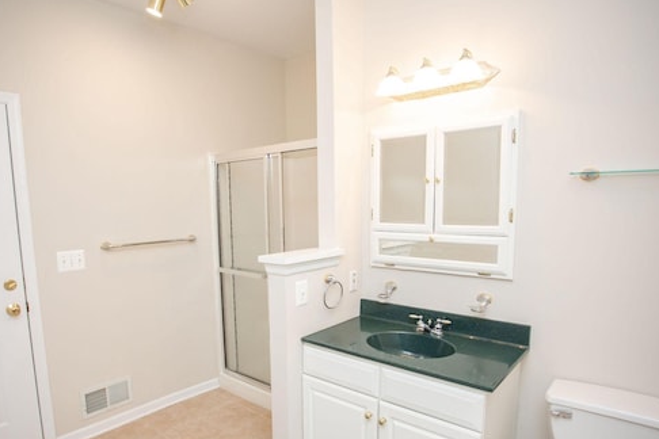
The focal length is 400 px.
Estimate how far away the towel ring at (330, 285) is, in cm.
221.7
